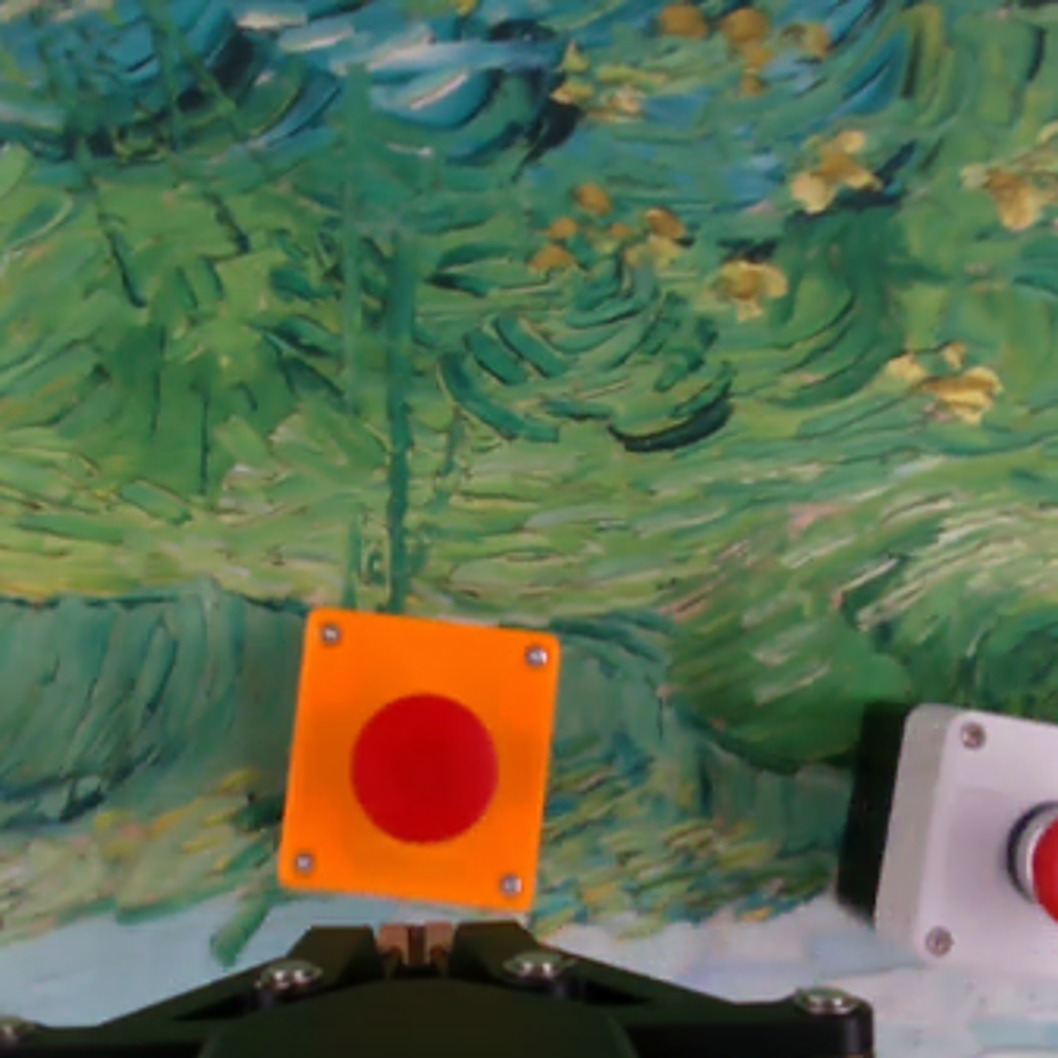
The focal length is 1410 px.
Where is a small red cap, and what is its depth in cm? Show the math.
Pixel: (422, 742)
Endpoints: (425, 695), (425, 842)
Size in the image = 842 - 695 = 147 px
Physical size ≈ 3.9 cm
Depth = focal length * physical size / size in the image = 1410 * 3.9 / 147 = 37.4 cm
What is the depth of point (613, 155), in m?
0.470
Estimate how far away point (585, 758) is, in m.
0.465
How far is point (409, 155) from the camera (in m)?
0.467
